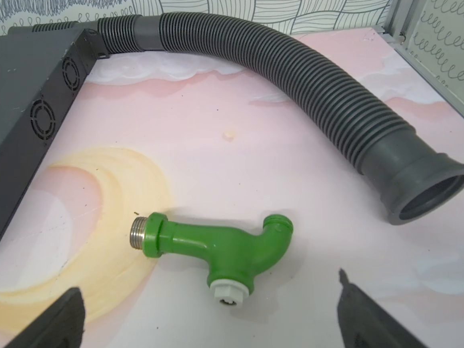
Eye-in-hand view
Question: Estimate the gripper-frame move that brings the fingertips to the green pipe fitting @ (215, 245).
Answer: right 0.003 m, down 0.038 m, forward 0.063 m

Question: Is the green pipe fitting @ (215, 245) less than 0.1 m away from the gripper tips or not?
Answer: yep

